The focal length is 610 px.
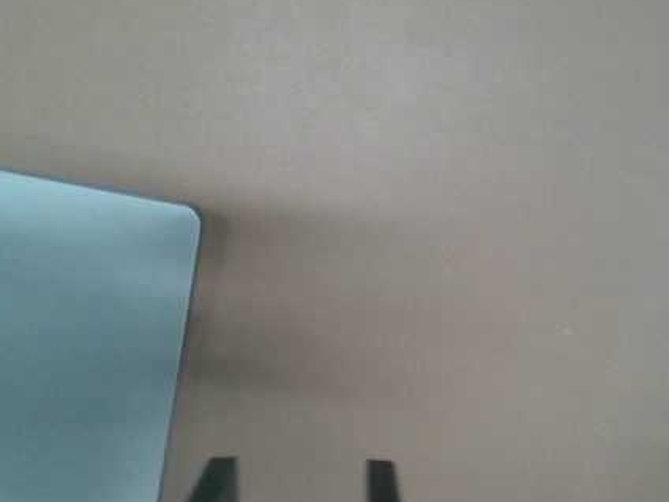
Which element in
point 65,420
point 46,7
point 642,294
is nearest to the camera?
point 46,7

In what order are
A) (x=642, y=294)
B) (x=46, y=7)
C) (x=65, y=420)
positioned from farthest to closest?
(x=642, y=294), (x=65, y=420), (x=46, y=7)

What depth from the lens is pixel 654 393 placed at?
0.384m

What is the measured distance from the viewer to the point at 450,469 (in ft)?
1.248

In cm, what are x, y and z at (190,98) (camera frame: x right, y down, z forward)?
(-7.6, -8.0, 32.7)

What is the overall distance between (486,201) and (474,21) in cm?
9.8

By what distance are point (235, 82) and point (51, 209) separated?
0.117 meters

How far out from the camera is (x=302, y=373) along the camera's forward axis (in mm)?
360

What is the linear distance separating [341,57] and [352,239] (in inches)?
3.88

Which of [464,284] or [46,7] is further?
[464,284]

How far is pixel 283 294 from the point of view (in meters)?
0.351

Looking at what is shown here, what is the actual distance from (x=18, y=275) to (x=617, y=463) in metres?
0.382

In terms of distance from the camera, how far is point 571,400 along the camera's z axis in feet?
1.246

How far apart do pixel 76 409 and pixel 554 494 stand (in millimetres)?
303

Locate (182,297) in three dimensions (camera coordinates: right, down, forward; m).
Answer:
(-0.084, 0.026, 0.336)

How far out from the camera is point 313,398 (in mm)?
363

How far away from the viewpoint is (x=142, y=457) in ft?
1.154

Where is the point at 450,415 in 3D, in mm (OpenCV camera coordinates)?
(72, 102, 374)

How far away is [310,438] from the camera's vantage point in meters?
0.368

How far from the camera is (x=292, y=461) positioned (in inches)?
14.55

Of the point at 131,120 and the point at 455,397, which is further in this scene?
the point at 455,397

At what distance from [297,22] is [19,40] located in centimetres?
14.1

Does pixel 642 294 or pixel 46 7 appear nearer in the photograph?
pixel 46 7
